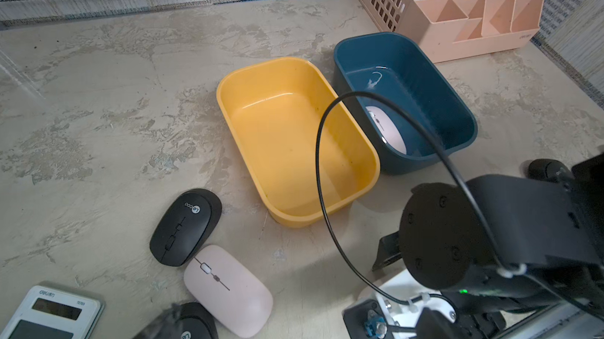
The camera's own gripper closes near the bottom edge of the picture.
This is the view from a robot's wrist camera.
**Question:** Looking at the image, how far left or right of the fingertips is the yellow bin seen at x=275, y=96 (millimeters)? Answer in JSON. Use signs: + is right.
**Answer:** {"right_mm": -52}

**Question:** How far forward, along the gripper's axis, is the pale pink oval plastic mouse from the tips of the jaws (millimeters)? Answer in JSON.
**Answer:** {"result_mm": 138}

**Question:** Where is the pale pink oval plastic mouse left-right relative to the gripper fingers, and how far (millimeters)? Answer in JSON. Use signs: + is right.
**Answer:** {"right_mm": -90}

